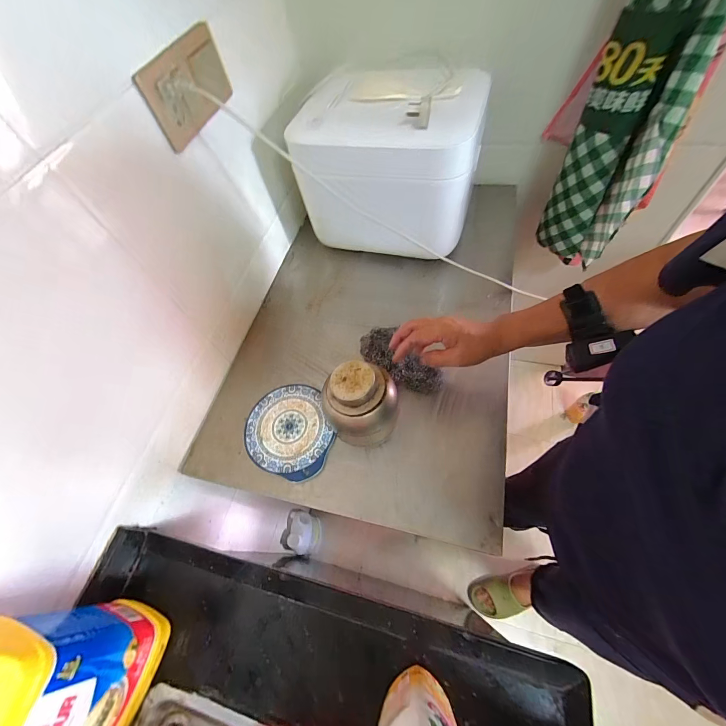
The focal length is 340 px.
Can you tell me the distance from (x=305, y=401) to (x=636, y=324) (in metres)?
0.47

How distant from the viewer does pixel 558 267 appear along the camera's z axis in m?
0.98

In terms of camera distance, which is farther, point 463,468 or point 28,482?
point 463,468

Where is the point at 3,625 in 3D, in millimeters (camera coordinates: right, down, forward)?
(-318, 232, 299)

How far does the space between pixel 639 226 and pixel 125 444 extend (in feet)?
3.91

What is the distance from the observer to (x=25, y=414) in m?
0.40

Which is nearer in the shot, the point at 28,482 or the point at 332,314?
the point at 28,482

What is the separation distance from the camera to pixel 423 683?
0.34 metres

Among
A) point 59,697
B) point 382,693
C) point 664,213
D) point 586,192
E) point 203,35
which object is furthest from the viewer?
point 664,213

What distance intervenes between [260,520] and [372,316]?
585 millimetres

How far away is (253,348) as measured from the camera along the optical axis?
26.39 inches

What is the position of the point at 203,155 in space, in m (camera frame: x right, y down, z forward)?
(-0.241, -0.314, 0.511)

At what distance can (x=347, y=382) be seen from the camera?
17.00 inches

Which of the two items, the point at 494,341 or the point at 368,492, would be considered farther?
the point at 368,492

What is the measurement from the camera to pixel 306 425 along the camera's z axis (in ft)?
1.83

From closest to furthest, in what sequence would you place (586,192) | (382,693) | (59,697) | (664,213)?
(59,697)
(382,693)
(586,192)
(664,213)

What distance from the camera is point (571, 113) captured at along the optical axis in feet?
2.27

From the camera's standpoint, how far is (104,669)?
340 mm

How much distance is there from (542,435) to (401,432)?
101.5 centimetres

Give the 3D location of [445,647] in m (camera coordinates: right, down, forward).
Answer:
(0.096, 0.333, 0.395)

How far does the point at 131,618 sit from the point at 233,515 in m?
0.36

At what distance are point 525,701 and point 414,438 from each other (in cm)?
32.1

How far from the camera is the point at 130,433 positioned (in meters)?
0.48
